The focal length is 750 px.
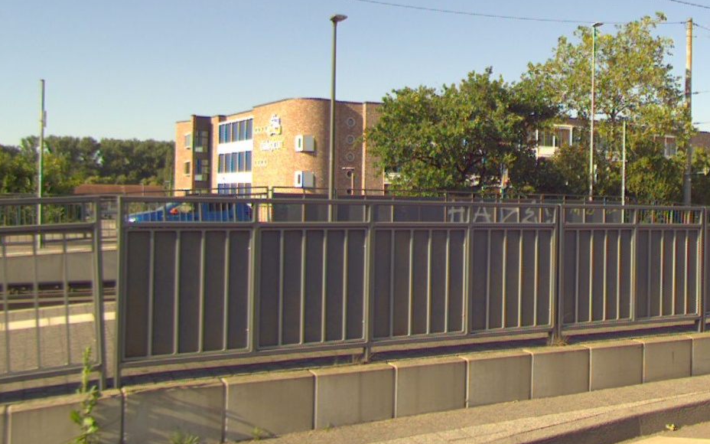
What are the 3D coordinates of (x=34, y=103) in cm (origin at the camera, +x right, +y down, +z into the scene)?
(-584, -211, 1488)

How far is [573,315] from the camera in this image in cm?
528

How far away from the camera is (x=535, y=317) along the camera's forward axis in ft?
16.9

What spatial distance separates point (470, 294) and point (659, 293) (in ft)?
5.56

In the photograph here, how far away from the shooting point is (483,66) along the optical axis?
3649 cm

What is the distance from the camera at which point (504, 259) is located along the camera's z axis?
5030 millimetres

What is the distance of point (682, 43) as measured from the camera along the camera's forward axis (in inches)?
1581

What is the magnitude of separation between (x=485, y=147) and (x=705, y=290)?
102 ft

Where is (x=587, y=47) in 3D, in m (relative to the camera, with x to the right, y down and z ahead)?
(12.18, -8.73, 37.82)

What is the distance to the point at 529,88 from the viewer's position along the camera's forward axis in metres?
37.6

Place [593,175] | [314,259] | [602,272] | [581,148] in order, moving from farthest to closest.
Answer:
1. [581,148]
2. [593,175]
3. [602,272]
4. [314,259]

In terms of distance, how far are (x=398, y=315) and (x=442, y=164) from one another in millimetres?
32773

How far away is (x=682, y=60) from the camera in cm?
4020

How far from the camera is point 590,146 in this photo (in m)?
43.0

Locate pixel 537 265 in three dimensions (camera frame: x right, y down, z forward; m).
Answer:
(1.28, 0.29, 5.16)

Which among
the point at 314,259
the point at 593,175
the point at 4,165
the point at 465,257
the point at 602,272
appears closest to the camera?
the point at 314,259

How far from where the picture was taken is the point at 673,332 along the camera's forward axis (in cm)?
557

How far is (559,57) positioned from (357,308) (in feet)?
124

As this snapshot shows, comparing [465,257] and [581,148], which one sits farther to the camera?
[581,148]

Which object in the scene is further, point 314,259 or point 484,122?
point 484,122

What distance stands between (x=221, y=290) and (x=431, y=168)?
30963 millimetres

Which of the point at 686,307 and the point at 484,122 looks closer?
the point at 686,307

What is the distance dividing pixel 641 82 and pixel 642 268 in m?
34.3
